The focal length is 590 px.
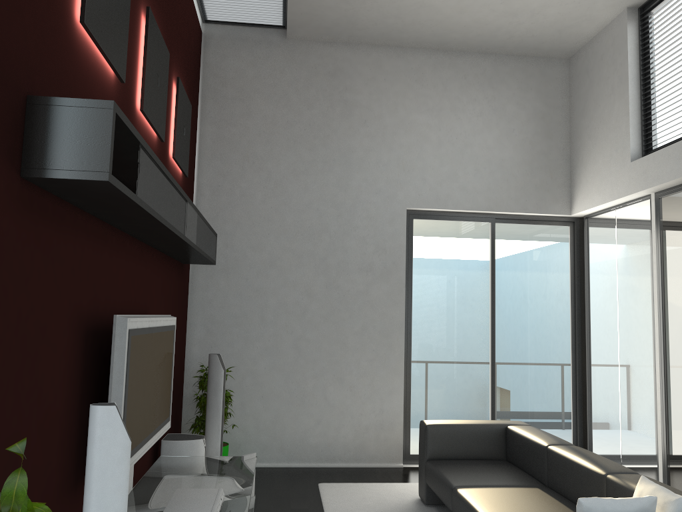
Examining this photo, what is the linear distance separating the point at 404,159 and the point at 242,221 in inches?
73.7

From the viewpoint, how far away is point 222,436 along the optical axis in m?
5.07

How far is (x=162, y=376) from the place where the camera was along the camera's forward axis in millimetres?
3809

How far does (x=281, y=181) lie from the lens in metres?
6.25

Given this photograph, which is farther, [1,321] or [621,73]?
[621,73]

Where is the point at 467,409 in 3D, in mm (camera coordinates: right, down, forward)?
(1348, 1633, 6310)

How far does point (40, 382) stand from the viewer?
2.35 meters

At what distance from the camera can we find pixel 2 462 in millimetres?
2051

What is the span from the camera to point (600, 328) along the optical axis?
20.2 feet

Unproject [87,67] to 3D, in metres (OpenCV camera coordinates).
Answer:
(-1.19, -0.88, 2.76)

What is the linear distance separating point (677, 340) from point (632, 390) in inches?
33.0

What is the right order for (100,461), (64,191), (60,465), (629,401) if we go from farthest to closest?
1. (629,401)
2. (60,465)
3. (64,191)
4. (100,461)

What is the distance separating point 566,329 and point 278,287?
3204mm

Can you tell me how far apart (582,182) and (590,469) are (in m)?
3.61

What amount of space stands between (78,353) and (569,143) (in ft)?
18.6

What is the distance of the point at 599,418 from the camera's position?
6107 millimetres

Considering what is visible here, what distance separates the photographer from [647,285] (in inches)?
213

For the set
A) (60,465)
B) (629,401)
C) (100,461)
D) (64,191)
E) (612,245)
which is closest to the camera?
(100,461)

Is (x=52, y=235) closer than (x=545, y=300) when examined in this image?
Yes

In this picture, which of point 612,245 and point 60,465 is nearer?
point 60,465

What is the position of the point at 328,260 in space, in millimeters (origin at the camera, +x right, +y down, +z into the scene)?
(-137, 46, 6213)

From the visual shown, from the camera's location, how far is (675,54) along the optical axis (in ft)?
16.8

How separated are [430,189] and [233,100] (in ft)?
7.59
